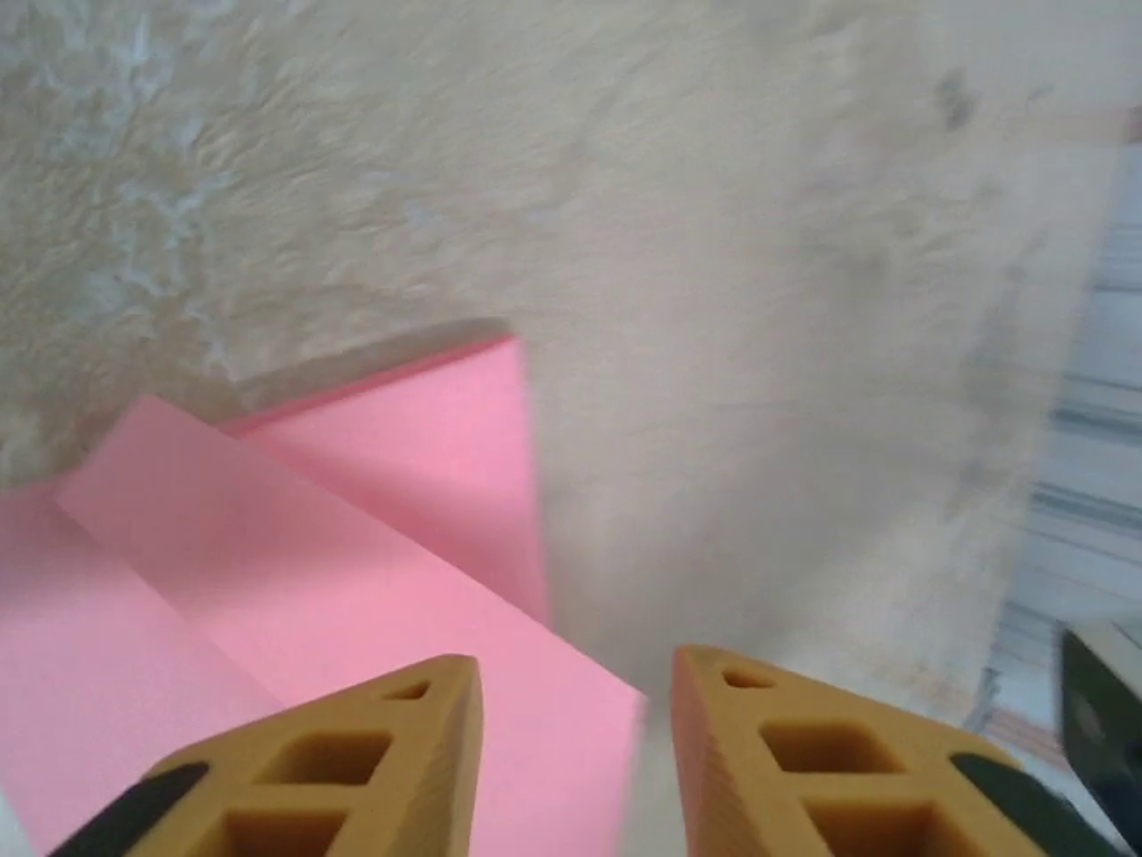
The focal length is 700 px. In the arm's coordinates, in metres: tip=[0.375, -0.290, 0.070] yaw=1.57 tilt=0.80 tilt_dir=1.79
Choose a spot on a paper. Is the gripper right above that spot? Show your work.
Paper: pixel (320, 574)
Where the gripper would land: (406, 574)
Gap right in the picture ≈ -0.015 m
Gap up in the picture ≈ 0.005 m
Picture right, in the arm's axes = (cos(yaw), sin(yaw)) = (cos(1.57), sin(1.57)) = (0.001, 1.000)
Picture up, in the arm's axes = (-sin(yaw), cos(yaw)) = (-1.000, 0.001)
Move = gap right × picture right + gap up × picture up = -0.015 × (0.001, 1.000) + 0.005 × (-1.000, 0.001) = (-0.005, -0.015) m
Goal = tip + move = (0.375, -0.290) + (-0.005, -0.015) = (0.370, -0.305) m
Length of the move = √((-0.005)² + (-0.015)²) = 0.016 m
Lined up (within 0.02 m)? 0.016 < 0.02, so yes
